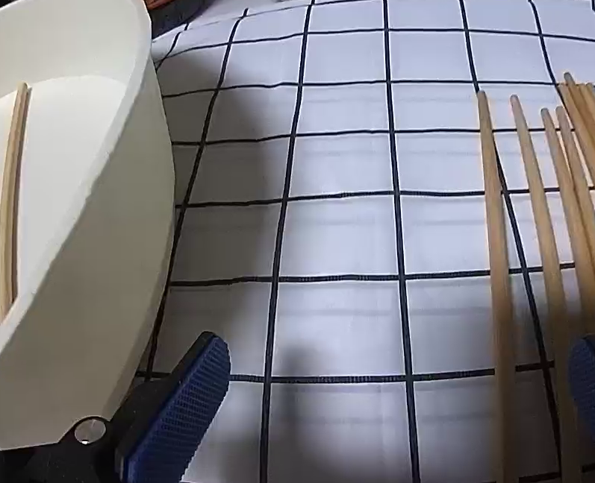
depth reading for the cream tray at (130, 103) (cm) = 11.8
sensor-to-point at (92, 369) distance (cm) = 11.9
measured depth of the point at (156, 212) (cm) = 15.1
camera range to the point at (481, 54) (cm) = 23.0
